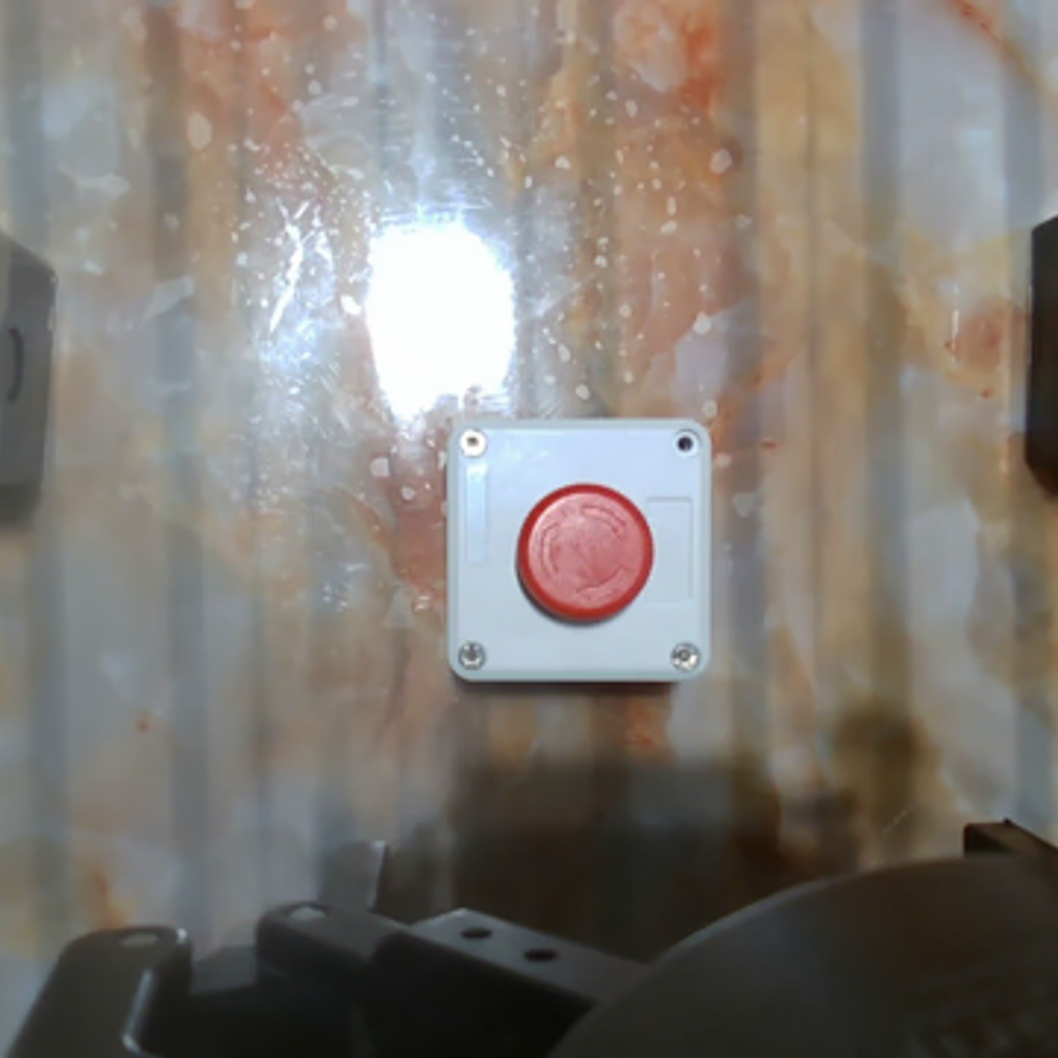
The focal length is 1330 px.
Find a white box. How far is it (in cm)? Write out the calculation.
Pixel: (642, 456)
Opposite edges: (448, 551), (709, 551)
Apparent size = 709 - 448 = 261 px
Physical size ~ 7.1 cm
Distance = focal length * physical size / apparent size = 1330 * 7.1 / 261 = 36.2 cm
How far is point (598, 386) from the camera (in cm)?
42.8
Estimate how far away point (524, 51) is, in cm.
42.6
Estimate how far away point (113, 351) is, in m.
0.428
